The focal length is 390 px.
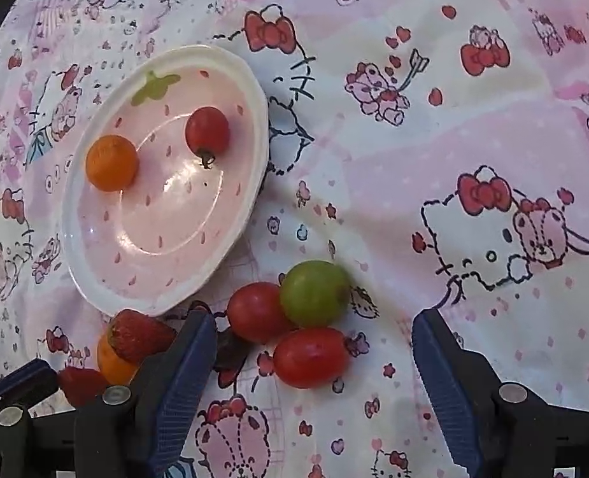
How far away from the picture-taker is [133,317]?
203mm

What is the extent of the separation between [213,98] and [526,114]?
0.204 metres

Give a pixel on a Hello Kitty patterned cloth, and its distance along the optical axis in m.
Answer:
(553, 113), 0.146 m

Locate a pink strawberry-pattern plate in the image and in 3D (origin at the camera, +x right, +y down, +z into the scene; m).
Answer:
[120,266], at (-0.129, 0.021, 0.271)

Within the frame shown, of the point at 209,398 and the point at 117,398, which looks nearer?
the point at 117,398

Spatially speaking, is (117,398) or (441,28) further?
(441,28)

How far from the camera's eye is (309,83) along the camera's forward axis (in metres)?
0.224

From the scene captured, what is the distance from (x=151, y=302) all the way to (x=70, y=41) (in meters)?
0.372

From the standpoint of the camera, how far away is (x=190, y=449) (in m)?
0.193

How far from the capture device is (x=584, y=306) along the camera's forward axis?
126 mm

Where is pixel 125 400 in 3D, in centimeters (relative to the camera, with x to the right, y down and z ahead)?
(-3.8, 3.6, 7.6)

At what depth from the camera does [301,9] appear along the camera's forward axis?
22.5cm

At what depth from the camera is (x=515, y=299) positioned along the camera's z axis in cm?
14.4

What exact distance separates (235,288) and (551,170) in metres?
0.175

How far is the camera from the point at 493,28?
16.6cm

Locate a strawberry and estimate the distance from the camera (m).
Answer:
(139,334), 0.199 m

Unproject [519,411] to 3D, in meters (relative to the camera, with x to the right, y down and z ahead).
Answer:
(0.046, 0.037, 0.066)

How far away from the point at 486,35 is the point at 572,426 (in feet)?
0.612

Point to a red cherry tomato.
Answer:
(206, 132)

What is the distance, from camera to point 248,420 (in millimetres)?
189

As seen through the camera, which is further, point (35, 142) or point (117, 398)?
point (35, 142)
